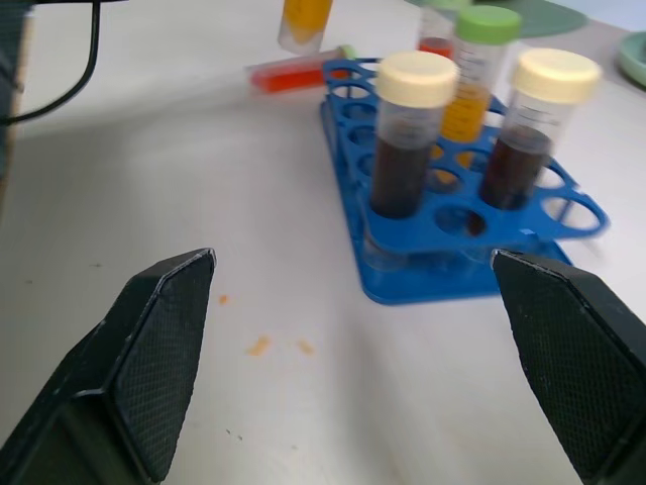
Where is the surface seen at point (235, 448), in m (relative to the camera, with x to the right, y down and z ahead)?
(-0.035, 0.088, 0.170)

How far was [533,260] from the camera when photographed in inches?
3.42

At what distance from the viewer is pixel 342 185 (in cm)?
28.8

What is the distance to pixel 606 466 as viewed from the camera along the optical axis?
6.2 centimetres

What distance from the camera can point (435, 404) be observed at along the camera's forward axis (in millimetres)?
180

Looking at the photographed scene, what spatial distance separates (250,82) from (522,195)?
0.310 m

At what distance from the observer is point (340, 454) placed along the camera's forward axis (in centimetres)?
16.7

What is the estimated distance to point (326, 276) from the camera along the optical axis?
238 mm

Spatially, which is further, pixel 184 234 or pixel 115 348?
pixel 184 234

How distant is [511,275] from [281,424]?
12.7 centimetres

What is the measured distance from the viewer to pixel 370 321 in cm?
21.5

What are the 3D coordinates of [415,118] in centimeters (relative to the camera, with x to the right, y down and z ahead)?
(4.2, -5.3, 16.8)

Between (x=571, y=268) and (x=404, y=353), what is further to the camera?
(x=404, y=353)

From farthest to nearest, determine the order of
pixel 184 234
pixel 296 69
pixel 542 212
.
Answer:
pixel 296 69, pixel 184 234, pixel 542 212

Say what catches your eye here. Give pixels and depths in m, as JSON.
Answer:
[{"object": "red tube", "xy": [299, 74], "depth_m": 0.405}]

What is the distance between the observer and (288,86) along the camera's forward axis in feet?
1.342

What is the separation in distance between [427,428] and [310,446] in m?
0.051
